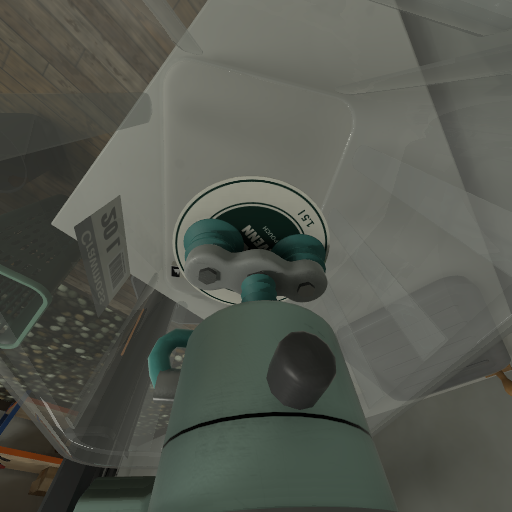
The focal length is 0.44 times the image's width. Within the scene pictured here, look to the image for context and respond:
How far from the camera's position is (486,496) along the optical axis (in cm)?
107.0

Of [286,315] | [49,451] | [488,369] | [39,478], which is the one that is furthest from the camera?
[49,451]

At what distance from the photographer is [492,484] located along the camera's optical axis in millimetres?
1078

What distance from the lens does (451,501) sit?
1.127m

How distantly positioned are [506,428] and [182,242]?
182.7cm

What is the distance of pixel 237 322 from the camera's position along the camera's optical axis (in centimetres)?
6.3

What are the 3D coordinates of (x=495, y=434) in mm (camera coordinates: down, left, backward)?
(877, -1176, -1159)

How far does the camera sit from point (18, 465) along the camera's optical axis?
2.147m

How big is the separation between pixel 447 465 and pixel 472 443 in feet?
0.554

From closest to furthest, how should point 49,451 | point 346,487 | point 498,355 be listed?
point 346,487, point 498,355, point 49,451

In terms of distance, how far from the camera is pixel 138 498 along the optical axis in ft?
1.660

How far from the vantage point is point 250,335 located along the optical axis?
0.059 m

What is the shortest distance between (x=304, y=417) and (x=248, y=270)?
0.230ft

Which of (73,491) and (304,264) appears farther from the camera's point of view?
(73,491)

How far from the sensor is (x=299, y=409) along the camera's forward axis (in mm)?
45

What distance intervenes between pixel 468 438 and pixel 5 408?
385.3cm

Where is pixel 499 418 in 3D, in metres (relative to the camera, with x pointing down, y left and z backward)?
(0.813, -1.219, -1.181)

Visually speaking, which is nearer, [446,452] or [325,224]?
[325,224]

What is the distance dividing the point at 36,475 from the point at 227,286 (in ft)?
12.205

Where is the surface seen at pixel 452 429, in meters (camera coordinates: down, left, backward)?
(0.931, -1.055, -1.267)

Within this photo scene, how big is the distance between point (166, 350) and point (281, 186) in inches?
3.29

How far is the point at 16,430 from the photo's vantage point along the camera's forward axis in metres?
2.366

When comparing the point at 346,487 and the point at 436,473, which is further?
the point at 436,473
